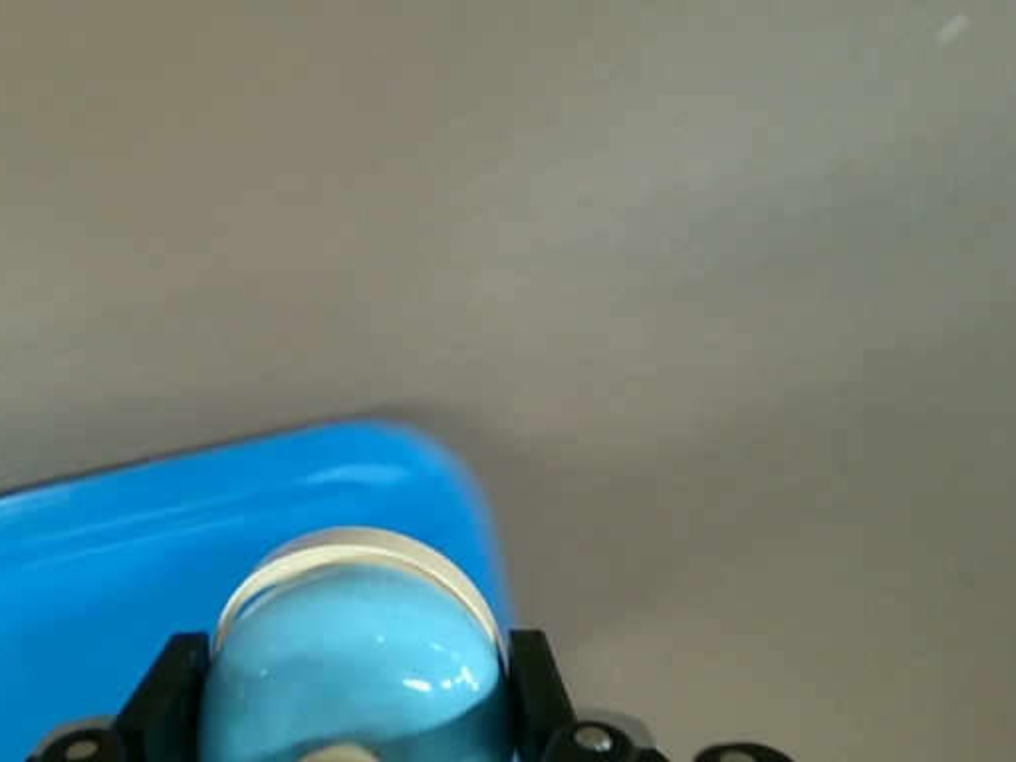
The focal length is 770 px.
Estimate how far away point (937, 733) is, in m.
0.248
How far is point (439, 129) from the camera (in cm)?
23.1
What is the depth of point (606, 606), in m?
0.241
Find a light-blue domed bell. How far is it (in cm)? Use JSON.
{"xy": [358, 701], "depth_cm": 12.5}
